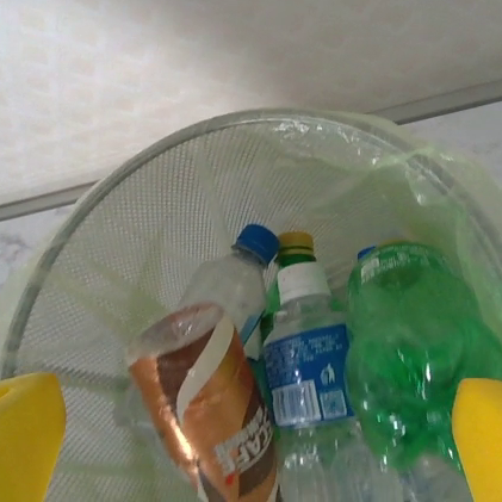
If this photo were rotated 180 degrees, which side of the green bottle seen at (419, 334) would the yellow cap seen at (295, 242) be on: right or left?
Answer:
Right
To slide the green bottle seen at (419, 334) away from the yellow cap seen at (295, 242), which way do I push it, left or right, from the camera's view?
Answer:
Right
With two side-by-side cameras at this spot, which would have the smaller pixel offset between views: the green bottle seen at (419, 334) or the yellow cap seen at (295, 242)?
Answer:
The yellow cap
